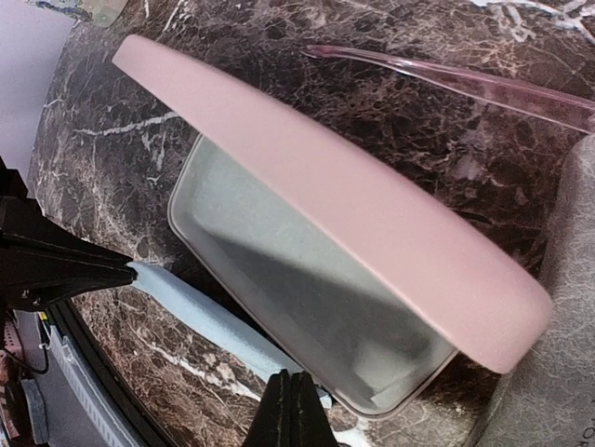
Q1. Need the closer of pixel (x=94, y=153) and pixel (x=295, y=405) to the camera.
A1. Pixel (x=295, y=405).

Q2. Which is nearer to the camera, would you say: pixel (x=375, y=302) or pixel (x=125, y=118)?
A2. Pixel (x=375, y=302).

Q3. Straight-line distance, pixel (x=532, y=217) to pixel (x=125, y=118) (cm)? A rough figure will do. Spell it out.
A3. Thirty centimetres.

